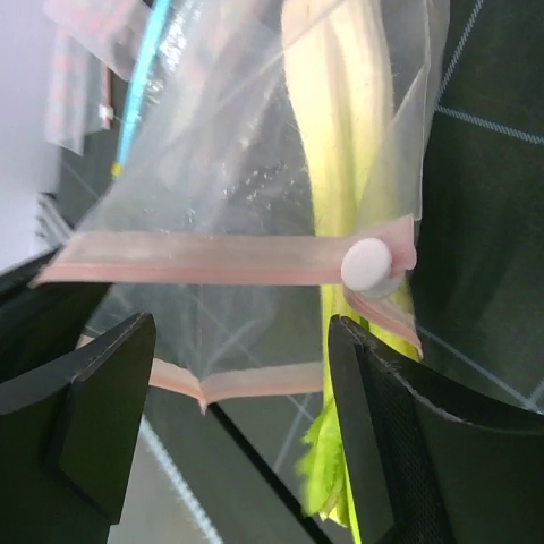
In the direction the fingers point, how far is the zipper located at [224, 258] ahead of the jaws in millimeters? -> 5 millimetres
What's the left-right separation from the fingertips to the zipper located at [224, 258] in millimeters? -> 4 millimetres to the left
